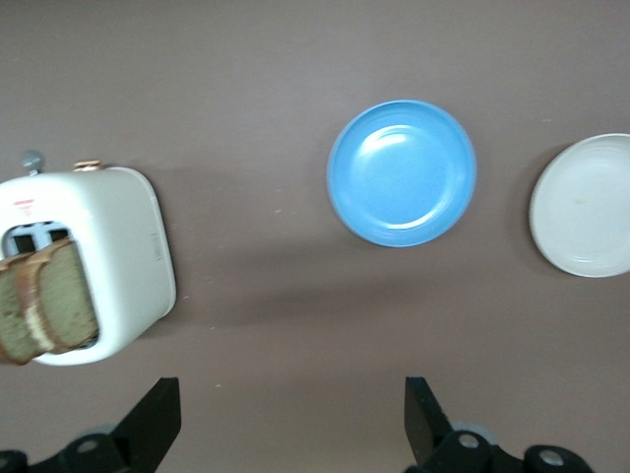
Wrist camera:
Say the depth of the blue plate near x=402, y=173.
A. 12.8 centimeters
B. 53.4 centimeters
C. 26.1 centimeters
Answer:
B
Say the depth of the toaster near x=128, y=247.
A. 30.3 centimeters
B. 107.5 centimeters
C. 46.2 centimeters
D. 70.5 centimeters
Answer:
C
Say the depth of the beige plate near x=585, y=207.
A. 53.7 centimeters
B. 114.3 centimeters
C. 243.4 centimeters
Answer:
A
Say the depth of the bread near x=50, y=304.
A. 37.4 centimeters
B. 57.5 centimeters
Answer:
A
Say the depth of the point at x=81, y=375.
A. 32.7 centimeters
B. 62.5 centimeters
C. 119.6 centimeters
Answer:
B
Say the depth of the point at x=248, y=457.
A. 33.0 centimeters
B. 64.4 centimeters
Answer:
B
